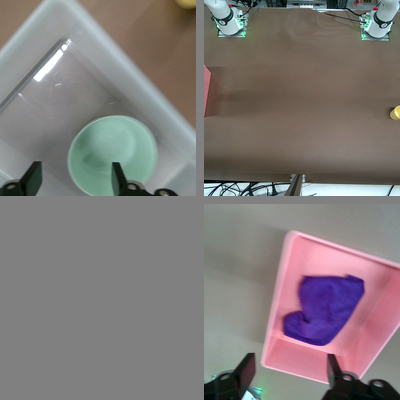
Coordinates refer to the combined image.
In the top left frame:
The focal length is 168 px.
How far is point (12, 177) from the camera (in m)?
0.263
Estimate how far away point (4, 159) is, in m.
0.256
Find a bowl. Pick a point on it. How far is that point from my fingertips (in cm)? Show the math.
Where the fingertips would meet: at (76, 168), depth ≈ 16.4 cm
Bowl: at (112, 155), depth ≈ 27.6 cm
Ahead = object depth - fingertip depth = 27.6 - 16.4 = 11.2 cm
Right of the fingertips ≈ 5.1 cm
Down from the fingertips ≈ 2.1 cm
Distance = √(ahead² + right² + down²) = √(11.2² + 5.1² + 2.1²) = 12.5 cm
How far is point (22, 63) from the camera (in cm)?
18.6
